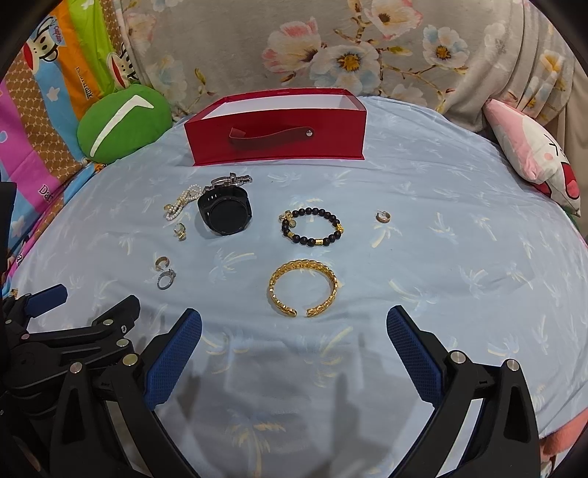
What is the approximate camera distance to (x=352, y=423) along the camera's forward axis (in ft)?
0.387

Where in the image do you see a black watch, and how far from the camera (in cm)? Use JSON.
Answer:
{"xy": [224, 212], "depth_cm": 23.8}

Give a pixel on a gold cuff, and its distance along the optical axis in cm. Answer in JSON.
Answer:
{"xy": [303, 292], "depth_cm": 19.8}

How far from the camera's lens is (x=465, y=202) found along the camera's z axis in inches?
11.20

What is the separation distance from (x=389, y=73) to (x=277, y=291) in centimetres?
72.5

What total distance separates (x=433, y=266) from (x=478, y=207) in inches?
7.35

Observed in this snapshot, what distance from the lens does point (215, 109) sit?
18.00 inches

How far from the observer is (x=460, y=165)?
1.252 ft

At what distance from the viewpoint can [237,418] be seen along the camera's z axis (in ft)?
0.405

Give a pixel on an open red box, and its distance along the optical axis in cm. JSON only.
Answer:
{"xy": [277, 126], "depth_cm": 34.2}

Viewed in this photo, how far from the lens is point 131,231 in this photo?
27.6 centimetres

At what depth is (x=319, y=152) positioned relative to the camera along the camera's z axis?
0.378m

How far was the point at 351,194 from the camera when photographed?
298 mm

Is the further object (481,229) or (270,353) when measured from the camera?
(481,229)

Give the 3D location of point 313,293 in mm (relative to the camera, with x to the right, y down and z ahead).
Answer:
(16, 40, 197)

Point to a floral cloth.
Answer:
(330, 47)

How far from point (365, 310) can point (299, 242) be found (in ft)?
0.326

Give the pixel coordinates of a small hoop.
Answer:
[381,217]

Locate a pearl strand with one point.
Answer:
(180,202)

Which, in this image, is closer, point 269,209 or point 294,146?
point 269,209

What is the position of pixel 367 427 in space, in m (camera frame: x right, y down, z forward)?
(0.049, 0.124, 0.114)

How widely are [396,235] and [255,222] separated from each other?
6.52 inches
